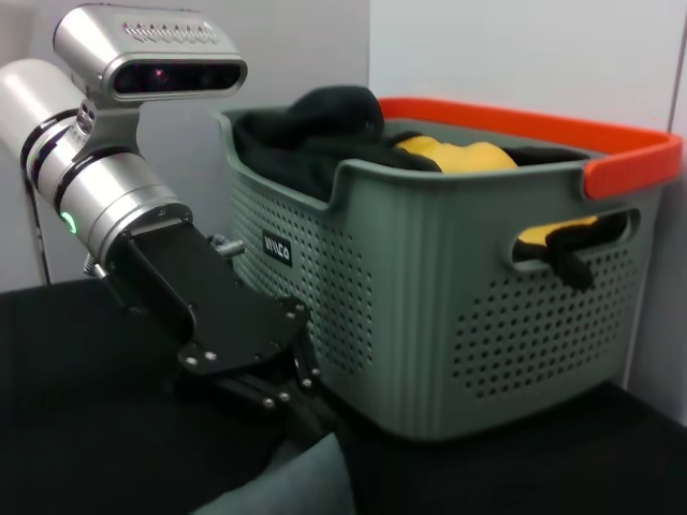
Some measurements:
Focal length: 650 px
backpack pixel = Not found
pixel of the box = <429, 302>
